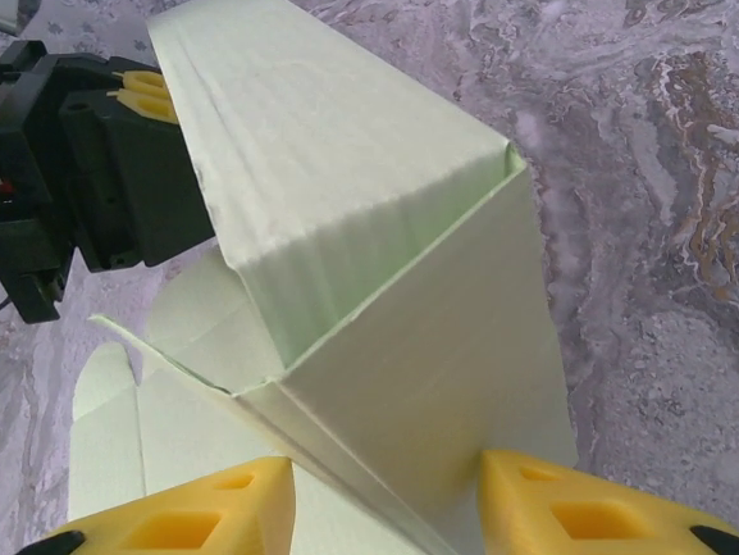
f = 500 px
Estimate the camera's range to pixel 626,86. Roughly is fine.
That's 28 centimetres.

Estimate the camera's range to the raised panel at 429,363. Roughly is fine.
That's 7 centimetres.

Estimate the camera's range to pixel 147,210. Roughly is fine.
That's 18 centimetres.

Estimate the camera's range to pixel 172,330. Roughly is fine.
That's 24 centimetres.

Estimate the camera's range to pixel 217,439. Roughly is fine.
That's 23 centimetres.

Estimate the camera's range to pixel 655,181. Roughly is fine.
That's 24 centimetres.

